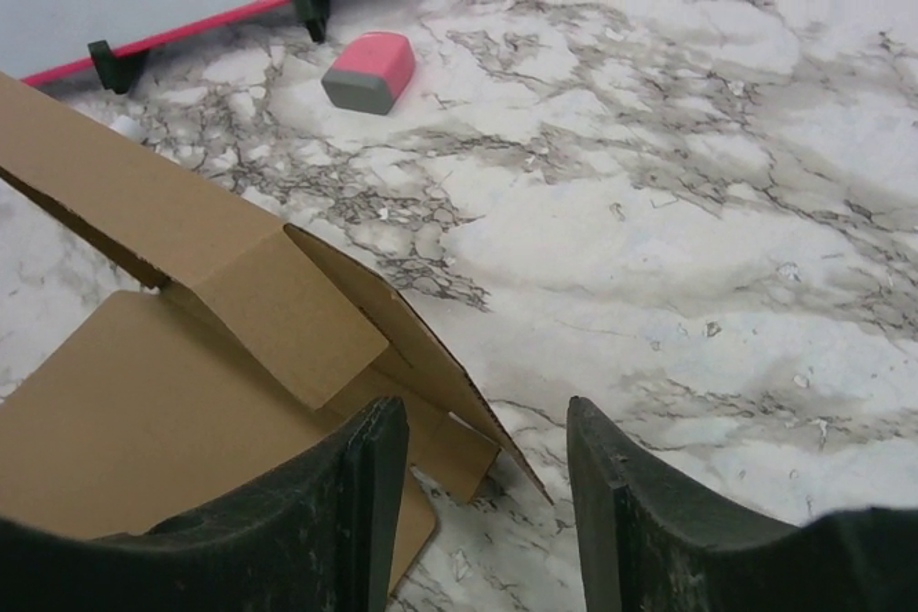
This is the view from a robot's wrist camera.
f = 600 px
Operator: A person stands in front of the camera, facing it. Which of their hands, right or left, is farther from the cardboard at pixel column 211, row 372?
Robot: left
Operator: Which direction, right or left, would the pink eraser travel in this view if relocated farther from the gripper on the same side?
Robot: left
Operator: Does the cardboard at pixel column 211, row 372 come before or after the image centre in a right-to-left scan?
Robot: after
